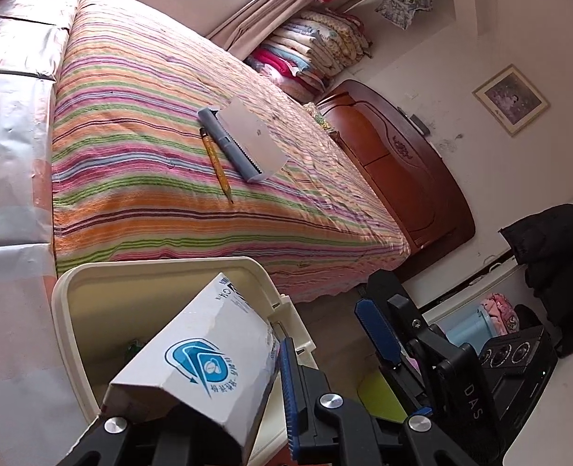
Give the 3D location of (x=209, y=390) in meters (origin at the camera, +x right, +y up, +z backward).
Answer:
(-0.022, -0.044, -0.071)

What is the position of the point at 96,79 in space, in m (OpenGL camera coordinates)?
(-0.258, 0.231, -0.299)

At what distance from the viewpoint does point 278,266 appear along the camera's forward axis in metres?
0.558

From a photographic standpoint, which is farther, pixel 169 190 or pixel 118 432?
pixel 169 190

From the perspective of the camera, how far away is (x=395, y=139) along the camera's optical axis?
212.4 centimetres

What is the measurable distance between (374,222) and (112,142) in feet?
3.617

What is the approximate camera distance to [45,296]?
0.391 feet

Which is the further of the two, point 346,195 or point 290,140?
point 346,195

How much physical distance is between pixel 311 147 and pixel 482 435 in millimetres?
1105

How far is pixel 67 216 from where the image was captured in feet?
0.637

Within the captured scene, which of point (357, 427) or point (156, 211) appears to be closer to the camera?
point (357, 427)

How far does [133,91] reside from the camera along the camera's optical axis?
33.0 centimetres

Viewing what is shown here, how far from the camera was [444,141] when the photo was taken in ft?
6.418

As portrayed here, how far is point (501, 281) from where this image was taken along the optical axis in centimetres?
118.0

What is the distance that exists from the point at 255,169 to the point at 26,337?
35.4 centimetres

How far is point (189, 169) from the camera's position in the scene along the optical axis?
318 millimetres

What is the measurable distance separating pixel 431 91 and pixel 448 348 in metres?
2.561

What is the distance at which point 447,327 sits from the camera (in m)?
1.162

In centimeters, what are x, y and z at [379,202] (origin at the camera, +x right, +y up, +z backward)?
(66.4, 23.1, -197.0)

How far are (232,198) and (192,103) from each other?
222 millimetres

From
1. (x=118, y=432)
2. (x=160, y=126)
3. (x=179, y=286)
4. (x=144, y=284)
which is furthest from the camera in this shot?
(x=160, y=126)

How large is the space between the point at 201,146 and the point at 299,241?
0.248m

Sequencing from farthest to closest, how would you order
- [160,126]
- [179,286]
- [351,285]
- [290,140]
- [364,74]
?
[364,74] > [351,285] > [290,140] > [160,126] > [179,286]
